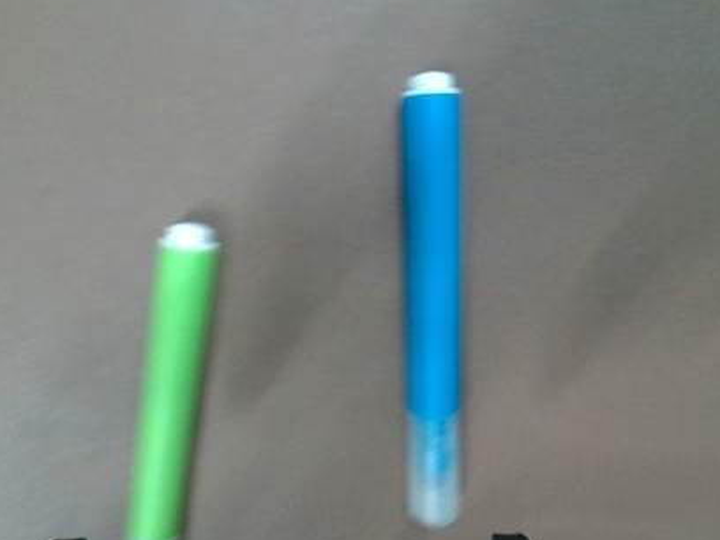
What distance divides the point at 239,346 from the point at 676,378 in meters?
0.136

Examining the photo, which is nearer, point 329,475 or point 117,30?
point 117,30

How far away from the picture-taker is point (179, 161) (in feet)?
0.636

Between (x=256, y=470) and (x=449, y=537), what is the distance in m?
0.066

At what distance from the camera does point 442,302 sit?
0.195 metres

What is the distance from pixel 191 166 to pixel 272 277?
3.9cm

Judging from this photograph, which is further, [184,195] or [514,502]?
[514,502]

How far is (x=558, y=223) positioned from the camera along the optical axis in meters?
0.205

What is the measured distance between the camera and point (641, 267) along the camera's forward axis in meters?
0.209

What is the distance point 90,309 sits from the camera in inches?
7.78

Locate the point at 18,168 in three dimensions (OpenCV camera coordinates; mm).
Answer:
(-97, -29, 191)

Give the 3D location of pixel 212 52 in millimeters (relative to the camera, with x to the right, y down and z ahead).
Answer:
(-41, -60, 191)

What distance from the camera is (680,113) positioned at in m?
0.203

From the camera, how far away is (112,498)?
0.674ft

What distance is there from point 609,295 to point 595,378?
0.026 m

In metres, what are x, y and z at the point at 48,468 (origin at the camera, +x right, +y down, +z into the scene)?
(-0.096, 0.061, 0.203)

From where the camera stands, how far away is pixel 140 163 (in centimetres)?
19.3

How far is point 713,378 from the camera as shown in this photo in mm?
215

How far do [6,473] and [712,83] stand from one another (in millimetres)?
241

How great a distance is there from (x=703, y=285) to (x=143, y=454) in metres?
0.176

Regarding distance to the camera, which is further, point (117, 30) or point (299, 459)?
point (299, 459)
